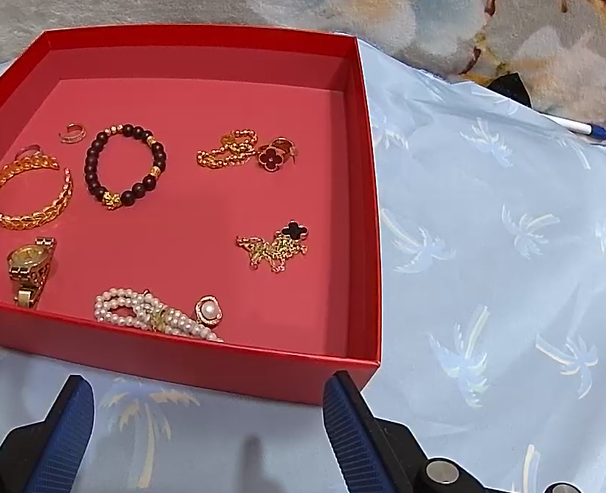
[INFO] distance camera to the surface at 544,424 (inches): 7.8
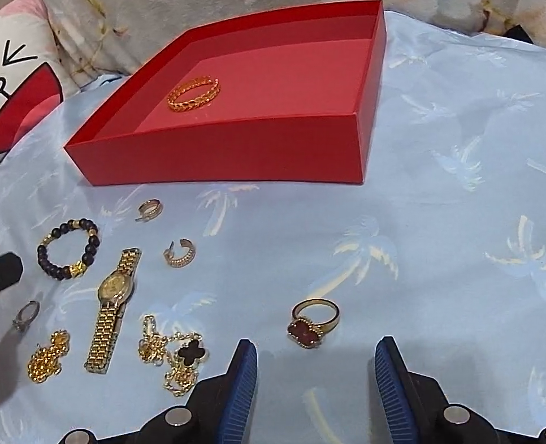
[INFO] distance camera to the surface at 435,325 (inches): 5.1
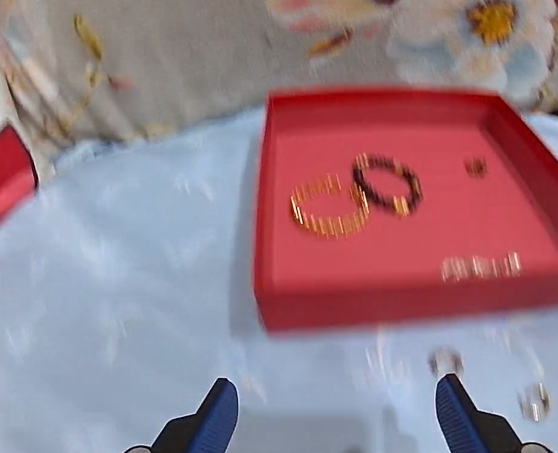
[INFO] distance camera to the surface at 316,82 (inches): 17.2
